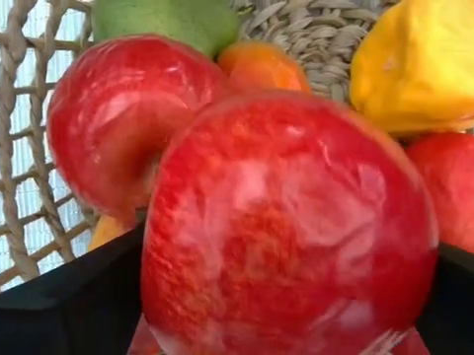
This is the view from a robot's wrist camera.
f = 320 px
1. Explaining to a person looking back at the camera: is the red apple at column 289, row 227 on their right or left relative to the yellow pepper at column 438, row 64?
right
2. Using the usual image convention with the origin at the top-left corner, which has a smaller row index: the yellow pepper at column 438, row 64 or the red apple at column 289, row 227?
the yellow pepper
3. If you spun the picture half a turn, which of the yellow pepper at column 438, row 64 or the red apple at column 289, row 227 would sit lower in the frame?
the yellow pepper
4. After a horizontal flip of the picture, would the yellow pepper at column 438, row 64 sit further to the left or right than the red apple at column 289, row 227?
left
